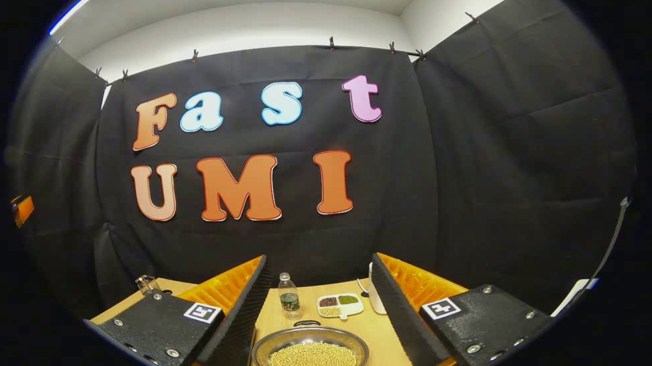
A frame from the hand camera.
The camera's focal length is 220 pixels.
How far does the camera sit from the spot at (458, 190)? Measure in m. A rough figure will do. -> 0.81 metres
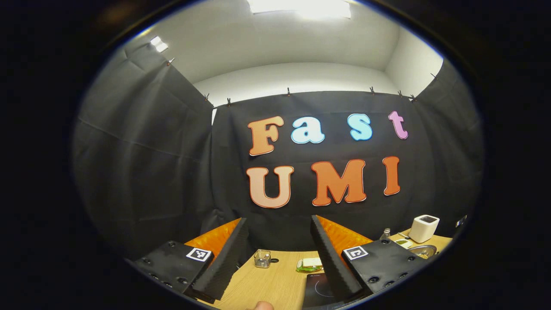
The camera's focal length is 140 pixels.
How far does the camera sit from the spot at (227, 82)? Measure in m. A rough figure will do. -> 2.02 metres
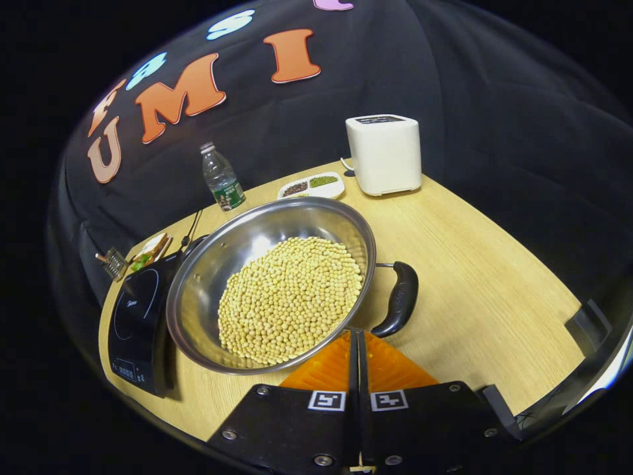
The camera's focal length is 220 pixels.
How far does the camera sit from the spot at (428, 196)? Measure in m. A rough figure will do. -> 0.33 metres
